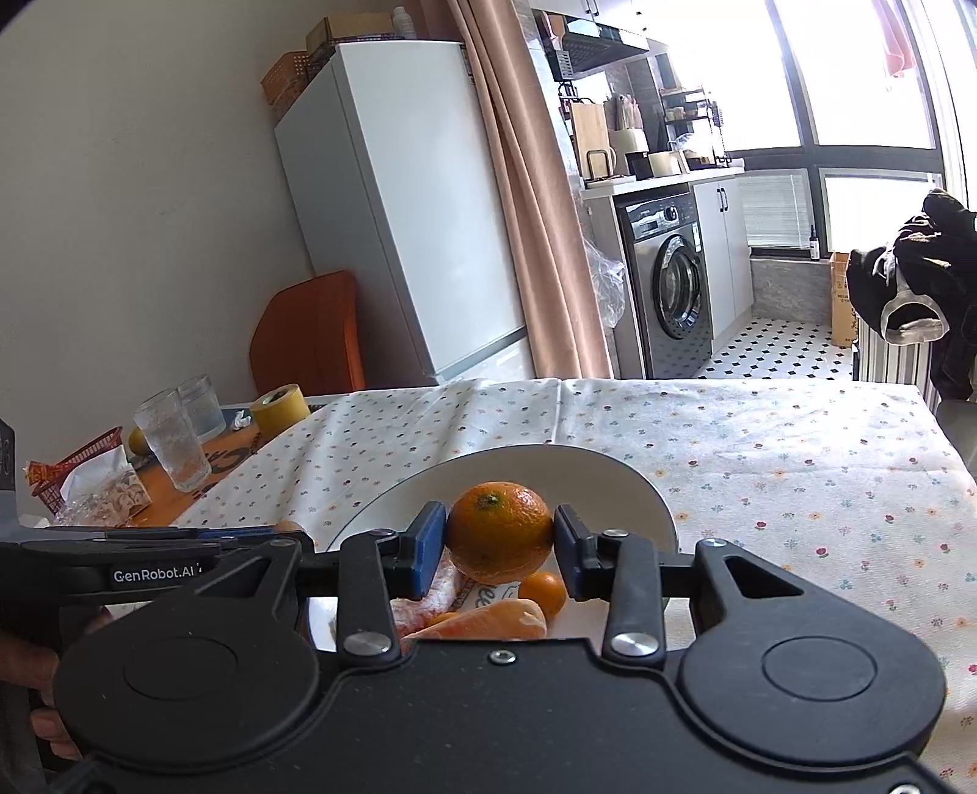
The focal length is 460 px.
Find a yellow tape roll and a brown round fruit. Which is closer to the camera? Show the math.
Yellow tape roll: at (283, 406), depth ~ 55.6 cm
Brown round fruit: at (500, 524), depth ~ 12.1 cm
Depths: 12.1 < 55.6
Closer: brown round fruit
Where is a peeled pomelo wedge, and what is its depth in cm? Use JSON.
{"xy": [513, 619], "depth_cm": 19.1}
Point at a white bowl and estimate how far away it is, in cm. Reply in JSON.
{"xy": [609, 495], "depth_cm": 26.4}
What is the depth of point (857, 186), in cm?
165.7
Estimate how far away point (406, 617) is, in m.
0.21
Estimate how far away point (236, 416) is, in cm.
65.0
